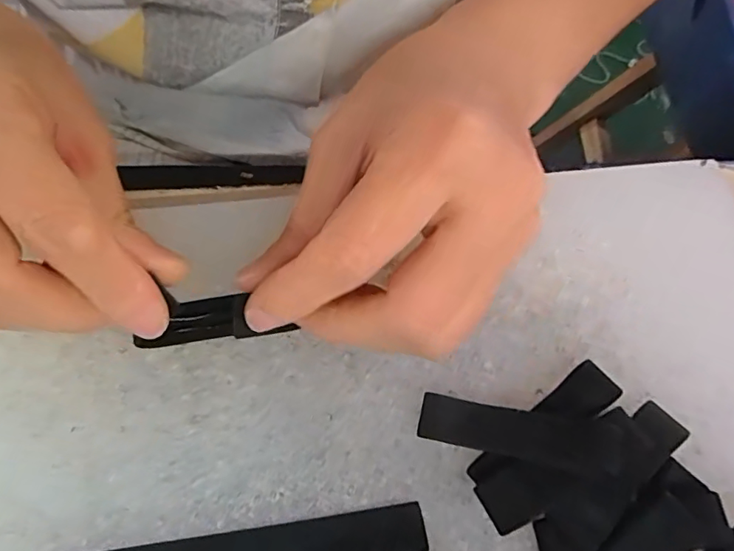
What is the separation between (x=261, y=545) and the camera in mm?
160

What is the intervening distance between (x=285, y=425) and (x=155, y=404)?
4.5 cm

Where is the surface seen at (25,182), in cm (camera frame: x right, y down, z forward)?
(-8.3, -2.3, 11.7)

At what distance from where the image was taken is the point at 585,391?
0.629ft

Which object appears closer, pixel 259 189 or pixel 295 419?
pixel 295 419

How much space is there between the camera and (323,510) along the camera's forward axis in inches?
6.59

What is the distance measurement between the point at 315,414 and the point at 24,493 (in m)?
0.097

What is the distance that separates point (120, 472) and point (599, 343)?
0.573ft

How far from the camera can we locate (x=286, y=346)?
182 mm

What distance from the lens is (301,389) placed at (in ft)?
0.589

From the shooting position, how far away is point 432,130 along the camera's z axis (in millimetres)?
131

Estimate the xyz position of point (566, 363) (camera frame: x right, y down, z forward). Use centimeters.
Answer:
(7.0, 3.2, 20.1)

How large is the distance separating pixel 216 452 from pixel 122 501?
0.033 meters

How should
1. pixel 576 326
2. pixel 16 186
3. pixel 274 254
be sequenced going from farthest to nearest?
pixel 576 326 > pixel 274 254 > pixel 16 186

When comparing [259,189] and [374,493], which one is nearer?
[374,493]

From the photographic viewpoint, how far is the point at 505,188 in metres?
0.140

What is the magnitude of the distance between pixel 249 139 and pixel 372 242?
198mm

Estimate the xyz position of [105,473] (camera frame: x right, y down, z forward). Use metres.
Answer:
(-0.085, 0.065, 0.157)

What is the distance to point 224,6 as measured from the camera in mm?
210

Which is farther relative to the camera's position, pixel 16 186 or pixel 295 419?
pixel 295 419

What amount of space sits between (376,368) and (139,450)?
8.6 cm

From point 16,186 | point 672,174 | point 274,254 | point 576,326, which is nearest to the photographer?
point 16,186

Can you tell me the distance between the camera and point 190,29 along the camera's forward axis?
0.229 meters
